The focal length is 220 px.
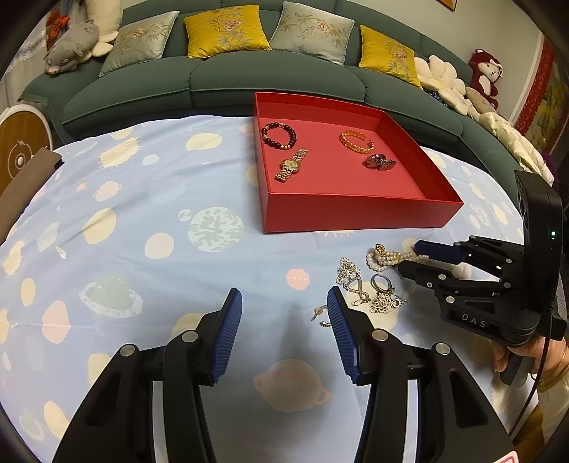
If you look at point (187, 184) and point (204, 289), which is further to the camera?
point (187, 184)

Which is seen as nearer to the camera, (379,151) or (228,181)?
(228,181)

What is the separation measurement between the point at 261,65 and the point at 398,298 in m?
0.90

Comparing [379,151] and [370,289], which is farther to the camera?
[379,151]

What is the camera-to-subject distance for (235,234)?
19.5 centimetres

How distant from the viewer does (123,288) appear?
146mm

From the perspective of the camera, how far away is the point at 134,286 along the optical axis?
14.9cm

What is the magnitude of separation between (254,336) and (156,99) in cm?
89.7

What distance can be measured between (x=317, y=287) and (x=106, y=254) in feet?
0.65

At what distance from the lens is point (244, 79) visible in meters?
0.64

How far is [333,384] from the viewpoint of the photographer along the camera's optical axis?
13.2 centimetres

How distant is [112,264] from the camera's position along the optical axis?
155 mm

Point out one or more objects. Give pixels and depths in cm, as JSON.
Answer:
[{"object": "dark green sofa", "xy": [213, 86], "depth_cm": 63.6}]

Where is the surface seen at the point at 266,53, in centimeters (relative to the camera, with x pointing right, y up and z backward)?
(-9.1, 85.6, -74.7)

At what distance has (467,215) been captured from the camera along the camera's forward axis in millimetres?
276

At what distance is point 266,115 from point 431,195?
284 mm

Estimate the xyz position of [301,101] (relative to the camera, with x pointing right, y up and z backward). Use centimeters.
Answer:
(2.5, 22.4, -30.9)

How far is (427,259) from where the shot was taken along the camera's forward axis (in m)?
0.20
